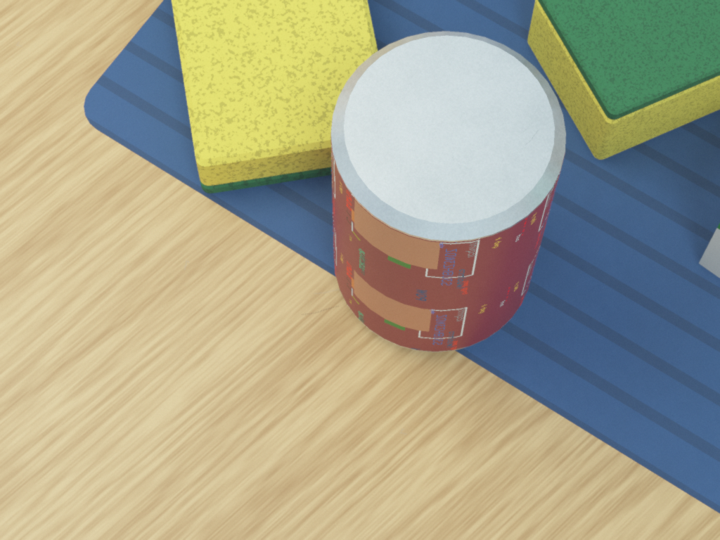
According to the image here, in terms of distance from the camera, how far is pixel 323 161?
608mm

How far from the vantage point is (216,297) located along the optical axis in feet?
1.973

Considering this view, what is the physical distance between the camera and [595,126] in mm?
607

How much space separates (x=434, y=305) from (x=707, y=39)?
0.152 metres

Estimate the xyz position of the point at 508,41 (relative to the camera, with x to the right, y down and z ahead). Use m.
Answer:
(0.059, -0.091, 0.643)

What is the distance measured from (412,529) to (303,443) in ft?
0.163

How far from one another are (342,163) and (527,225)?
0.061m

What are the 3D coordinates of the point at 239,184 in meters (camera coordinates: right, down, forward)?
(-0.046, -0.032, 0.613)

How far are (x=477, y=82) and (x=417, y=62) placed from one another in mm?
20

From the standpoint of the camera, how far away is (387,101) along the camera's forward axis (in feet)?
1.668

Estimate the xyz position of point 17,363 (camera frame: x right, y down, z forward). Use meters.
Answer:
(-0.125, 0.034, 0.591)

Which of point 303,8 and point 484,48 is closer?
point 484,48

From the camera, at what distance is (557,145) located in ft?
1.654

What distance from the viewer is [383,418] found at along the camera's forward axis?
1.915 ft

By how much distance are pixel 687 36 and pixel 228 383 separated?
21.3 centimetres

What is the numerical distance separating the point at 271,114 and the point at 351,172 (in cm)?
10.9

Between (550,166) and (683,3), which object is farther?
(683,3)

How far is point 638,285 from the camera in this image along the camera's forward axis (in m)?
0.604

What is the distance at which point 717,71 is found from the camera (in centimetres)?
59.4

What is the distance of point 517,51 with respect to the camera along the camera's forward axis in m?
0.642
